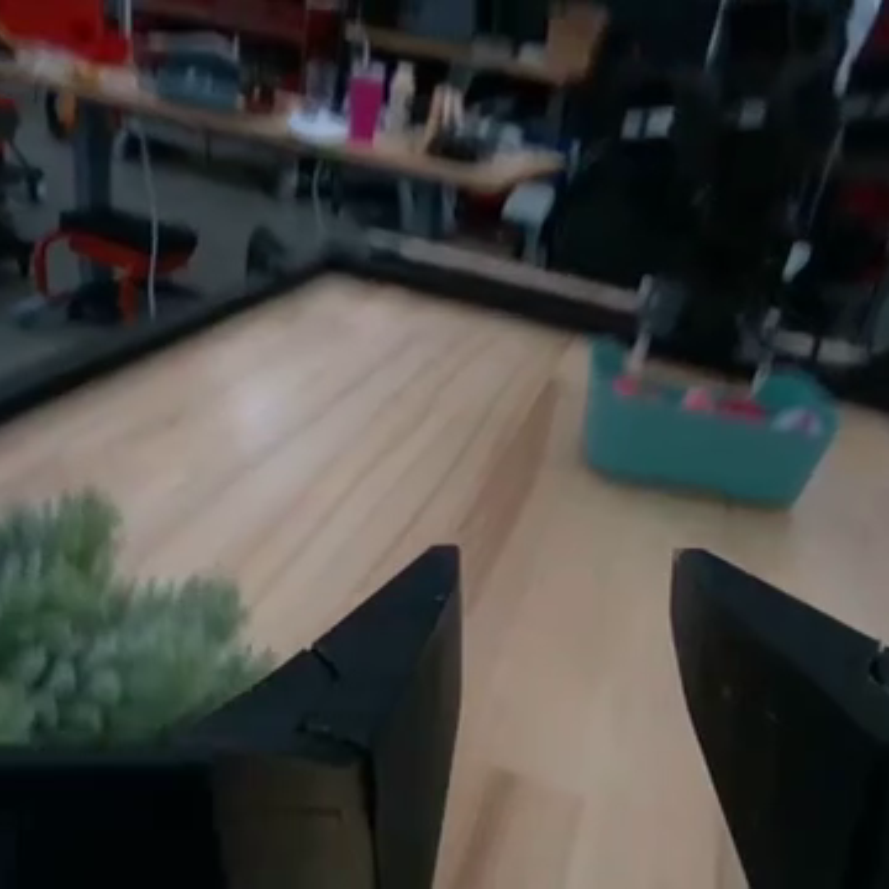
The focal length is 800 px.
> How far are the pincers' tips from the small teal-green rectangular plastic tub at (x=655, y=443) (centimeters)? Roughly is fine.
Roughly 38 centimetres.
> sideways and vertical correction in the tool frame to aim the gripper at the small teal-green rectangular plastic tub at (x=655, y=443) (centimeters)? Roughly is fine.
9 centimetres right, then 10 centimetres down.
